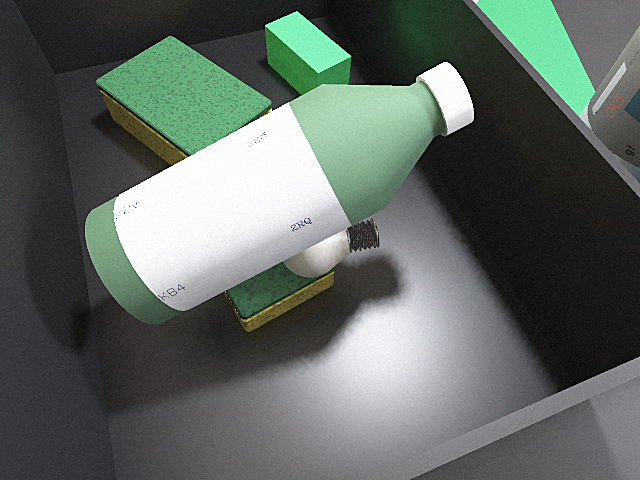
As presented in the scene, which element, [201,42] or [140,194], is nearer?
[140,194]

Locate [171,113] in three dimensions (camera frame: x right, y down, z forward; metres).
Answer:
(-0.101, -0.086, 0.319)

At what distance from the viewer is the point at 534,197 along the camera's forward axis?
0.833 ft

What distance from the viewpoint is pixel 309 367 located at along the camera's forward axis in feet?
0.889

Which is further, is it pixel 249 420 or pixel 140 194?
pixel 249 420

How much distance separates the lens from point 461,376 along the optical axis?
0.888 ft

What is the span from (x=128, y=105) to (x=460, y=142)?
0.224 m

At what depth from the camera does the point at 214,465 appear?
0.799ft

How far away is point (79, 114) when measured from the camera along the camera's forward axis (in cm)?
36.8

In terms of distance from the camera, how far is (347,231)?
0.837 feet

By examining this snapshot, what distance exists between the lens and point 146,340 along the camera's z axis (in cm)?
27.7

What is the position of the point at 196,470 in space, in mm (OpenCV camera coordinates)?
(-63, 118, 242)

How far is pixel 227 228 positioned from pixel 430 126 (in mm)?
99

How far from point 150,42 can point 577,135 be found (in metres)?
0.341

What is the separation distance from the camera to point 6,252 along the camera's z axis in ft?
0.646

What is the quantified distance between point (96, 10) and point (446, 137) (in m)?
0.281

